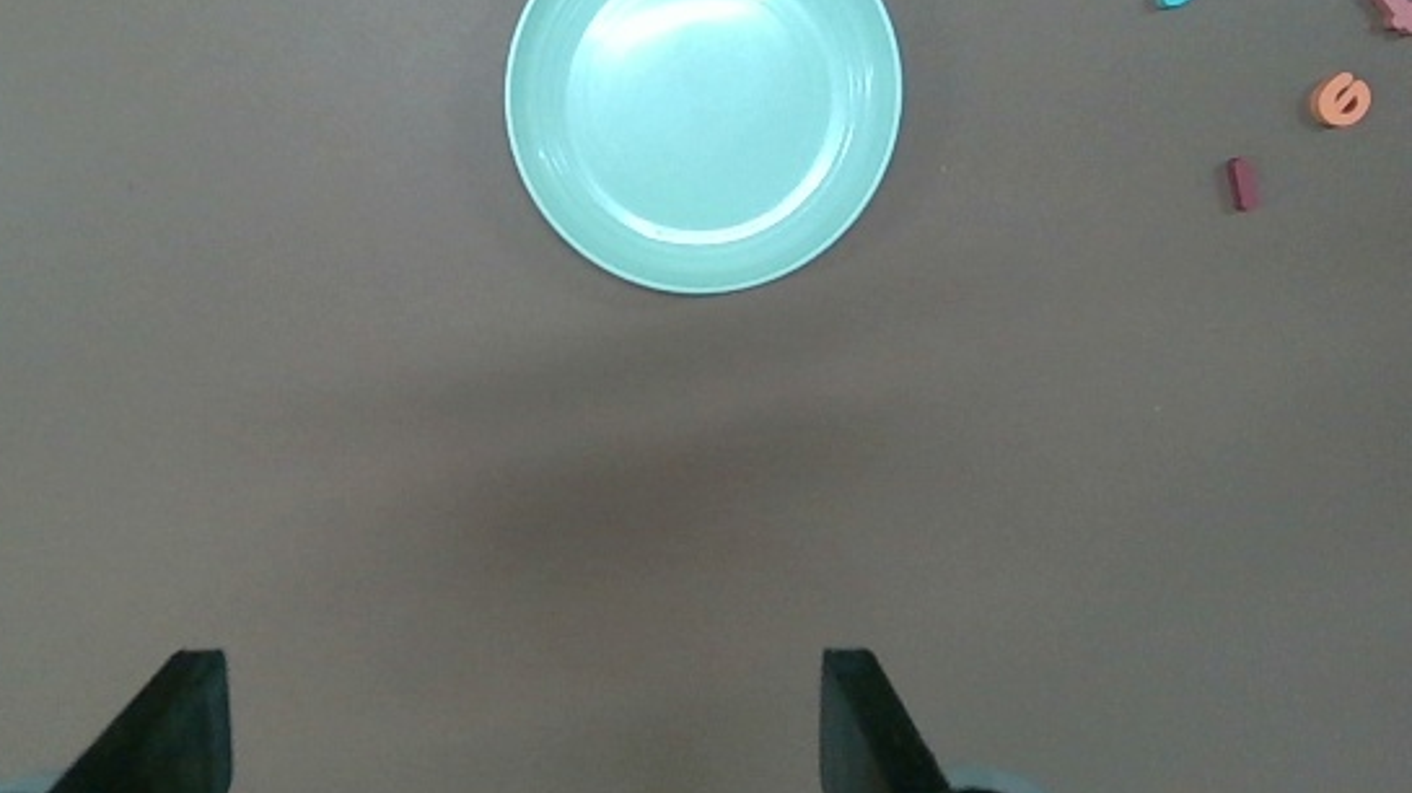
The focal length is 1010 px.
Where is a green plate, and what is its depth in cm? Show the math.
Pixel: (703, 91)
Edges: (506, 93), (902, 93)
Size in pixels = 902 - 506 = 396 px
True size ~ 19.8 cm
Depth = focal length * true size / size in pixels = 1010 * 19.8 / 396 = 50.5 cm
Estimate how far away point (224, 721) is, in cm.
15.5
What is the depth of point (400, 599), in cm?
57.4
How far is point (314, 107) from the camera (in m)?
0.530
